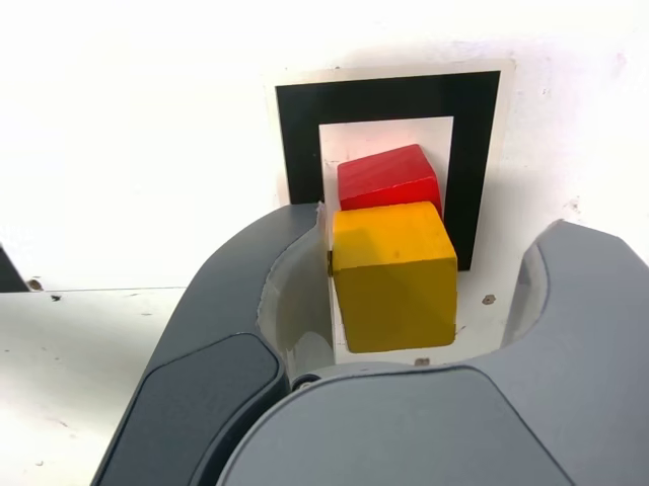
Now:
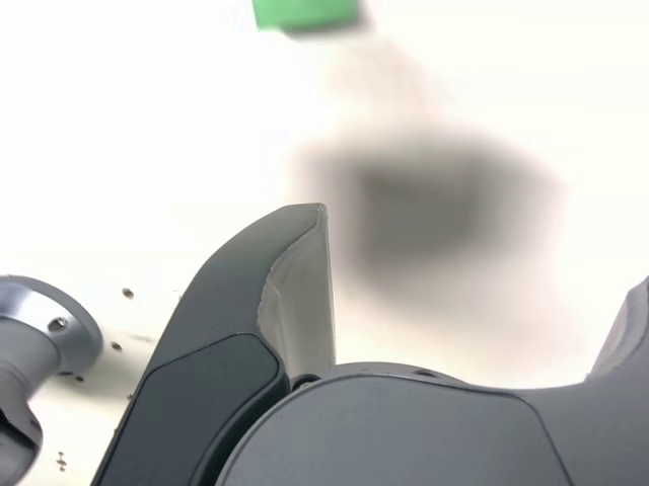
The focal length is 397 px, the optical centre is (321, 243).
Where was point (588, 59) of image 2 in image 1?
out of view
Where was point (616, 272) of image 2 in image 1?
out of view
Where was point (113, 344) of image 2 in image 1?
out of view
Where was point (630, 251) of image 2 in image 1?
out of view
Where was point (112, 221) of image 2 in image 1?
out of view
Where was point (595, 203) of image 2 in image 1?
out of view
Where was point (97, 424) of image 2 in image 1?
out of view
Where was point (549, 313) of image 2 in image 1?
out of view
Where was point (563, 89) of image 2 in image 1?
out of view
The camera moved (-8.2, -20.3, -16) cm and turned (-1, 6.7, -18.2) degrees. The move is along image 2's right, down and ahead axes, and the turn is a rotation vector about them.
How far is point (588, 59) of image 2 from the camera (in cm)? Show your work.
Match in image 1: out of view, so can't triangulate
Estimated depth ~ 18.6 cm
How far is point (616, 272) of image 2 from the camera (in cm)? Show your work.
Match in image 1: out of view, so can't triangulate
Estimated depth ~ 24.7 cm
